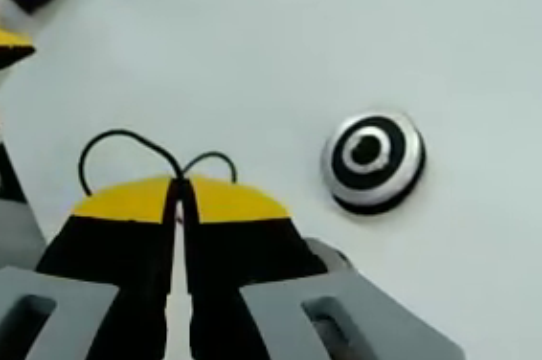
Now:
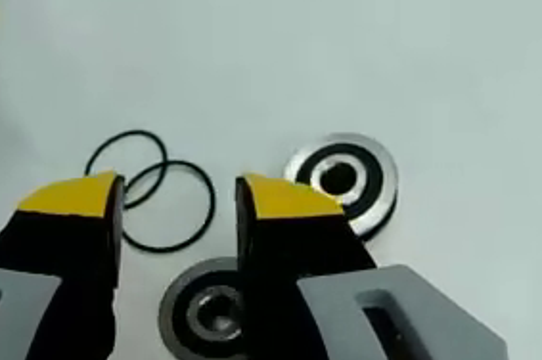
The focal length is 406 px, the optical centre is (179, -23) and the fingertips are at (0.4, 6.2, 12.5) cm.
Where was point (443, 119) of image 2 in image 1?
[457, 73]
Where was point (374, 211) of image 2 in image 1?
[401, 173]
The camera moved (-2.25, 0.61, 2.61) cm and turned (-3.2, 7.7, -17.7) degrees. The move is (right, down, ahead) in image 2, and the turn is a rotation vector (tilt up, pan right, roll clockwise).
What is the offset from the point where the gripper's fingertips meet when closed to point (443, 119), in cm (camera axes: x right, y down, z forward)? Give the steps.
Match in image 1: (457, 73)
Lens distortion: too large to triangulate
Estimated depth: about 13.3 cm
Right of the camera: about 10.8 cm
Down from the camera: about 5.8 cm
Offset = (right, down, depth) - fingertips = (10.8, 5.8, 13.3) - (0.4, 6.2, 12.5) = (10.4, -0.4, 0.8) cm
Between the fingers? no
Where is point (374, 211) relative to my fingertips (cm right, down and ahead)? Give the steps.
Match in image 1: (401, 173)
Lens distortion: too large to triangulate
Estimated depth: about 10.3 cm
Right of the camera: about 6.2 cm
Down from the camera: about 7.5 cm
Offset = (right, down, depth) - fingertips = (6.2, 7.5, 10.3) - (0.4, 6.2, 12.5) = (5.8, 1.3, -2.2) cm
Between the fingers? no
